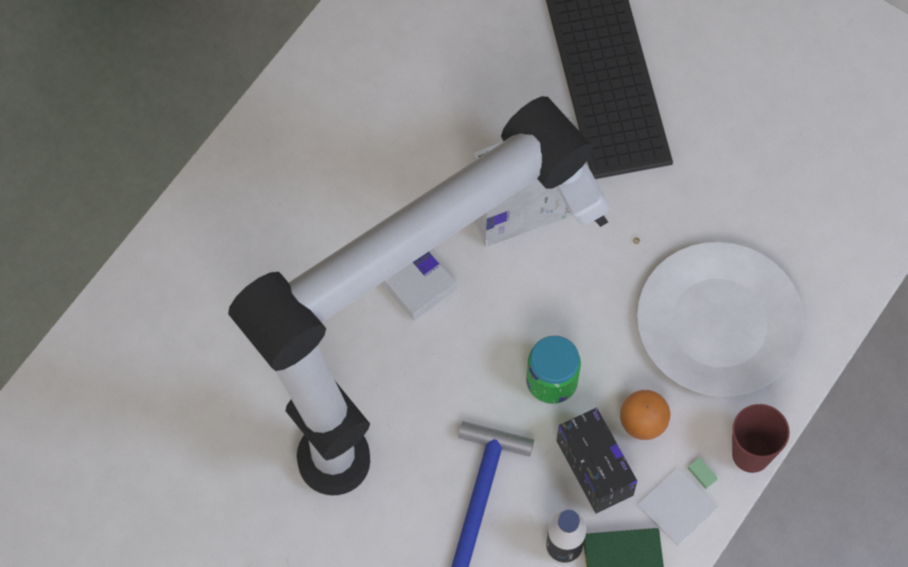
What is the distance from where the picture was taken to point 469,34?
352.7 cm

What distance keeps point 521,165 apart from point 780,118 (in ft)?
2.698

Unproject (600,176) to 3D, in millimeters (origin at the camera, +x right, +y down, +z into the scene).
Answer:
(228, -168, 3418)

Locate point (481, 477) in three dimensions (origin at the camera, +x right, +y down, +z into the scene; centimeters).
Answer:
(4.0, 28.4, 321.2)

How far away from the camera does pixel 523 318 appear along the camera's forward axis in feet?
10.944

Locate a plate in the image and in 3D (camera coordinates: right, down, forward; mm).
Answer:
(721,319), at (406, 54, 3332)

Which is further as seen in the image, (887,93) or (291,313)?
(887,93)

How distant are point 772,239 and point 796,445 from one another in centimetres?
75.3

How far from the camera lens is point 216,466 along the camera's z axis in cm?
324.2

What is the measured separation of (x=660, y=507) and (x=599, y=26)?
2.629 feet

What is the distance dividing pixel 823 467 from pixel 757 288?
0.774 meters

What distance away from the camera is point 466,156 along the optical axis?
135.51 inches

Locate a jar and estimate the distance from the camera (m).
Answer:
(553, 369), 3.201 m

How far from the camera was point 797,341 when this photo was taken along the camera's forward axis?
3.300m

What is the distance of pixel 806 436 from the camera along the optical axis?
4.039m

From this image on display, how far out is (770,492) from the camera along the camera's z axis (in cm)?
399.7

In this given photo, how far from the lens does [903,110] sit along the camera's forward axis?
136.89 inches
